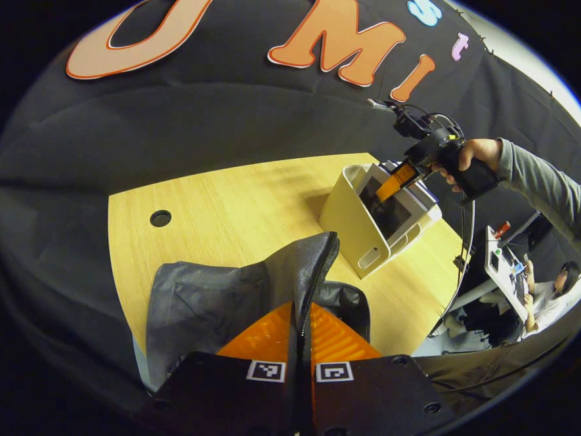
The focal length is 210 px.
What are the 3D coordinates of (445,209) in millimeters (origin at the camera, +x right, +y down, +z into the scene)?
(1193, -77, 1302)

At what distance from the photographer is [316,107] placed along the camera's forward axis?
0.548 meters

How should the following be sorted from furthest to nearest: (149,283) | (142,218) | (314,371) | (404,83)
(404,83) > (142,218) > (149,283) > (314,371)

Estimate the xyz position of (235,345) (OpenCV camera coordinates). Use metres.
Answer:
(-0.027, 0.068, 0.079)

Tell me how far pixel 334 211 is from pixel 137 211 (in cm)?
50.8

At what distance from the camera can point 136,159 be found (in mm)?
400

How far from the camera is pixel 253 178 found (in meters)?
0.633

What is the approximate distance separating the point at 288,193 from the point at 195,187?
27.4 cm

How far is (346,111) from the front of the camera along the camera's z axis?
24.59 inches

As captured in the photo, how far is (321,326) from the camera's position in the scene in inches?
3.98

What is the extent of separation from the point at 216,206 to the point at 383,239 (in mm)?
408

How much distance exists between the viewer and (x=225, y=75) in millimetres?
330

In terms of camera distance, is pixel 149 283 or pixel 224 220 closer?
pixel 149 283

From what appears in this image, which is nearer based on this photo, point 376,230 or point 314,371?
point 314,371

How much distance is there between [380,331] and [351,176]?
0.433 m

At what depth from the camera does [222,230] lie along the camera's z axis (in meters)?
0.474

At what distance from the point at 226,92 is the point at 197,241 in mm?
386

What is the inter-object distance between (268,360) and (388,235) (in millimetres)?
422

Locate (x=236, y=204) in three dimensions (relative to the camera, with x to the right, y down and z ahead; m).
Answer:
(-0.143, -0.041, 0.543)

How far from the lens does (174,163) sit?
1.595 feet

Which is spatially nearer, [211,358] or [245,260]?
[211,358]

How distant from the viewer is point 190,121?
15.82 inches

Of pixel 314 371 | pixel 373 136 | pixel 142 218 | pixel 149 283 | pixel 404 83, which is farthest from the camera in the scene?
pixel 373 136
